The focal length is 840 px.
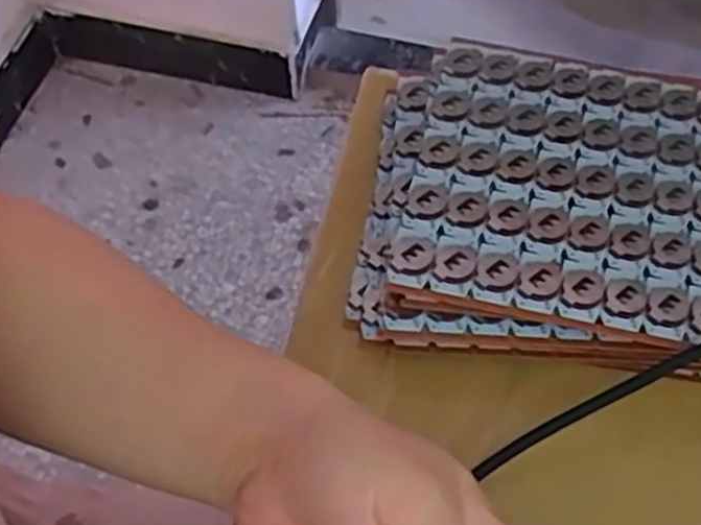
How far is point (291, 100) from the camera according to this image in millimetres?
1541

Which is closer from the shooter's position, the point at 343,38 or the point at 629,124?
the point at 629,124

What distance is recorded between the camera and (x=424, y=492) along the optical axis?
244mm

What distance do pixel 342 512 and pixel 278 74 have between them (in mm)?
1325

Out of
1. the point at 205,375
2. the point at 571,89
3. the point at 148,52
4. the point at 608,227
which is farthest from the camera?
the point at 148,52

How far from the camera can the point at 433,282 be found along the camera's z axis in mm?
345

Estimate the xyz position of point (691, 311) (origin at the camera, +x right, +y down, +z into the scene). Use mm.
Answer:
(139, 20, 331)

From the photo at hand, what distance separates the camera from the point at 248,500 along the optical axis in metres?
0.286

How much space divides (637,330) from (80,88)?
1.398 meters

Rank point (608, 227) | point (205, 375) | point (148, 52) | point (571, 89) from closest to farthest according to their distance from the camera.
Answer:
point (205, 375)
point (608, 227)
point (571, 89)
point (148, 52)

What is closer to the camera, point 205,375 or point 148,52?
point 205,375

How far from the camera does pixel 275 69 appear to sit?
150.2 cm

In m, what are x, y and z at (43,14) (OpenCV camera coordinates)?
(-0.527, -0.429, 1.539)

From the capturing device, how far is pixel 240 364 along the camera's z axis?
320 millimetres

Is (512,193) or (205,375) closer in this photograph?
(205,375)

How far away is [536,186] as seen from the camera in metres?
0.370

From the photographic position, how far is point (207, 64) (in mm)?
1536

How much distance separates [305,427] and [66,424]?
10.5 centimetres

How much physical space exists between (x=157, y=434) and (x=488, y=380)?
142 millimetres

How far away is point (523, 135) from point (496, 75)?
3.9 centimetres

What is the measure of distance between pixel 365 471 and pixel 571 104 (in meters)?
0.225

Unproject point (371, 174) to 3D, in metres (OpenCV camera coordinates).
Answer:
(0.011, -0.045, 0.432)

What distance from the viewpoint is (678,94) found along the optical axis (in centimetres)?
39.7
